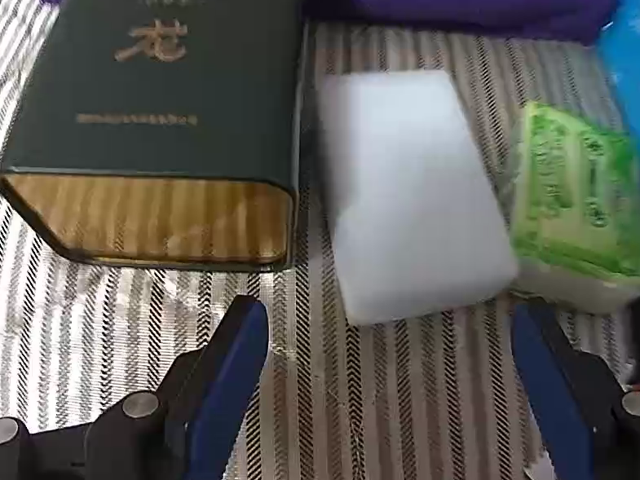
Estimate the white foam block's real width, not how big it looks in the image. Reply in plain English.
It's about 0.051 meters across.
